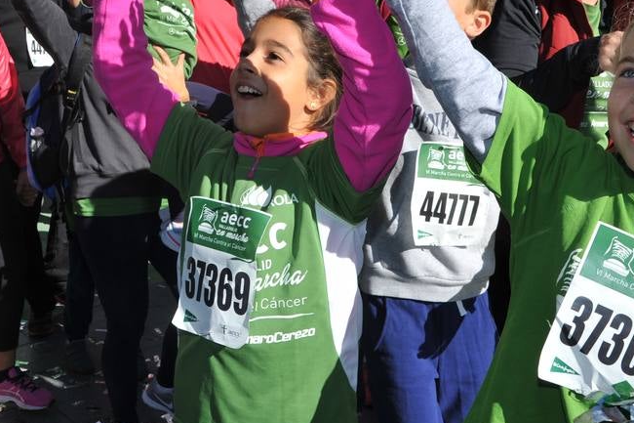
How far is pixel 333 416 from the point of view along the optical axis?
2.08 metres

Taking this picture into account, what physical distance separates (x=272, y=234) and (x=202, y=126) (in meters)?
0.42

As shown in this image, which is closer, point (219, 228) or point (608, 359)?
point (608, 359)

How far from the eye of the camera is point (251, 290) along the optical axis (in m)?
2.03

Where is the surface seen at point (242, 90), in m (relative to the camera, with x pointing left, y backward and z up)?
(0.18, -2.05, 0.29)

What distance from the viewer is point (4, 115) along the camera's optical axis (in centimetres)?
394

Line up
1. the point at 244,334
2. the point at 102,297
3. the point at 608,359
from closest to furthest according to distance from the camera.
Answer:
1. the point at 608,359
2. the point at 244,334
3. the point at 102,297

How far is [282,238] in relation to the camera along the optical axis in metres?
2.05

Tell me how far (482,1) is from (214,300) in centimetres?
128

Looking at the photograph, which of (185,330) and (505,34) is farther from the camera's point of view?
(505,34)

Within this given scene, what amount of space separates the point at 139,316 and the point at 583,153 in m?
2.26

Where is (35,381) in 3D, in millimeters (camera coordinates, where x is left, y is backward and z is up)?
(1347, -4199, -808)

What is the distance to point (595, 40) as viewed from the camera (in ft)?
7.56

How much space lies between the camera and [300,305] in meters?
2.06

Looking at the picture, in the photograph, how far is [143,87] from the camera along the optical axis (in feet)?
7.38

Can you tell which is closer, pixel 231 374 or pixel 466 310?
pixel 231 374

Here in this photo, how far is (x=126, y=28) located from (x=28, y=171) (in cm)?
185

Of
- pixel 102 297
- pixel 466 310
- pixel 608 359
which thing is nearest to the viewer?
pixel 608 359

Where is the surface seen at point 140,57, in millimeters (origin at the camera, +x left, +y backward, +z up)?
(453, -2210, 397)

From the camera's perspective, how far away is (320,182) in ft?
6.62

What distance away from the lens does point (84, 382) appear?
4.39 metres

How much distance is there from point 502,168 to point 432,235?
83 cm

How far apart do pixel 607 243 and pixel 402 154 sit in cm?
95
